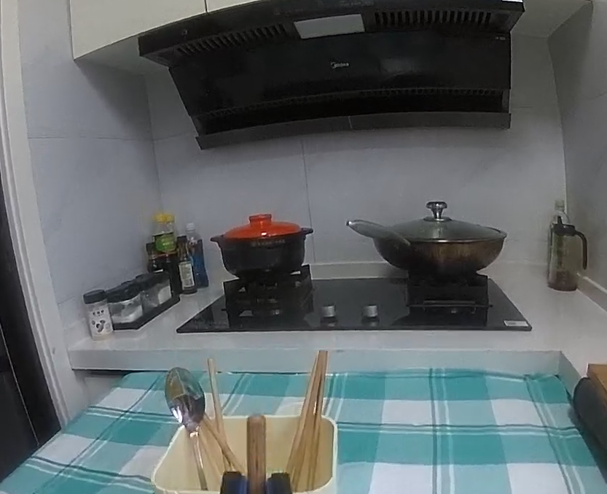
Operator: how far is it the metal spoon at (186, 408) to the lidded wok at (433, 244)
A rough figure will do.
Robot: 63 cm
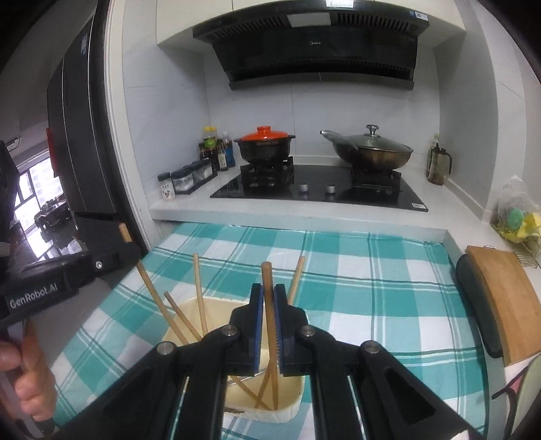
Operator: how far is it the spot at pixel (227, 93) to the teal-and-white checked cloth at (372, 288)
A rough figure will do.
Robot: 112 cm
